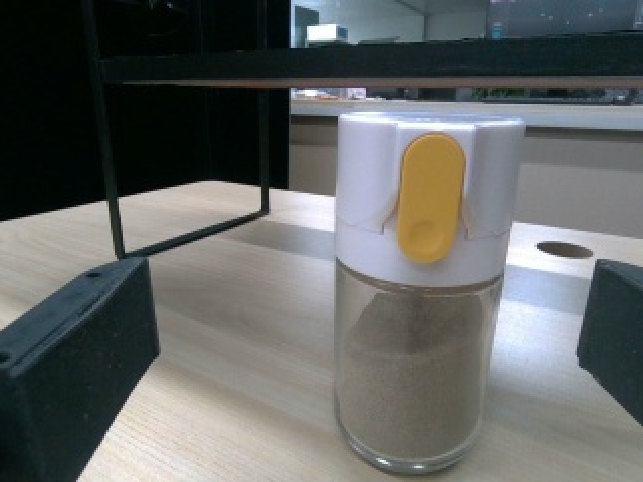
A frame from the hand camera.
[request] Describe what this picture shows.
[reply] A clear container of greyish-brown powder with a white lid and a yellow tab stands on a light surface between two dark gripper fingers, with a black-framed rack behind it.
[request] Out of the spot seen at <232, 332> and the shaker seen at <422, 292>, which is closer in?
[reply] The shaker.
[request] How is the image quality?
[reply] The picture is somewhat soft and grainy, but the main objects are easy to make out.
[request] Estimate the true distance between the surface at <21, 262> and the shaker seen at <422, 292>. (in meters) No need to be exact.
[reply] Around 0.43 m.
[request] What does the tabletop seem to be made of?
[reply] Light-coloured wood or wood laminate
